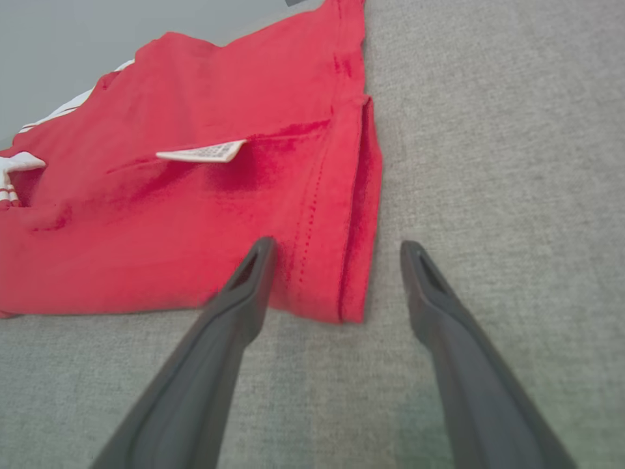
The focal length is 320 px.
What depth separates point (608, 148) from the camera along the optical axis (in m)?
0.097

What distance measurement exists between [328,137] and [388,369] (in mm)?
95

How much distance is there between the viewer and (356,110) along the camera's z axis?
0.454ft

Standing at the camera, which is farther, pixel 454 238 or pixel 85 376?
pixel 85 376

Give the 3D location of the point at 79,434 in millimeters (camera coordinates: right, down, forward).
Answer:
(-93, 80, 131)

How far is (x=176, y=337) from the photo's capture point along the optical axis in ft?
0.432

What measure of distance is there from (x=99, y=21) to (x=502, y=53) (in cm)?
72.6

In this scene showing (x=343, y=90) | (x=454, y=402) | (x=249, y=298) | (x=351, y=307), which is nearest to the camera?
(x=454, y=402)

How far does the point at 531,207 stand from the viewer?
0.323ft

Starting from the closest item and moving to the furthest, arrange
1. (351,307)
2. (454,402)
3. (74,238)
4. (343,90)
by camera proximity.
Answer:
(454,402) → (351,307) → (343,90) → (74,238)

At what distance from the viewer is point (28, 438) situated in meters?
0.142

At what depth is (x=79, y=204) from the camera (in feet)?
0.639

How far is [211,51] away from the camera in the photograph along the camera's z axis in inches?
9.85

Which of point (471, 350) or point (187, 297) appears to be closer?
point (471, 350)

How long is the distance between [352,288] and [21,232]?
23.0 centimetres

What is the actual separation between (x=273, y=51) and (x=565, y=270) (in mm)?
210

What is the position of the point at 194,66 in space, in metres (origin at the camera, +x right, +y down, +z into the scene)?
(-0.084, -0.120, 0.232)

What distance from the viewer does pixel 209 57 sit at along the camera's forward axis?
0.803 feet

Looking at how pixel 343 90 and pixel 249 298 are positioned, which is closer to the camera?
pixel 249 298

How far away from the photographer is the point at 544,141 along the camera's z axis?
107mm

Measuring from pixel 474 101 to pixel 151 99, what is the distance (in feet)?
0.687

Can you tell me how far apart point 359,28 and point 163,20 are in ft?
1.825

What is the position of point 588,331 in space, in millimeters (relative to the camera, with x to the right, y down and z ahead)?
(75, 27, 79)
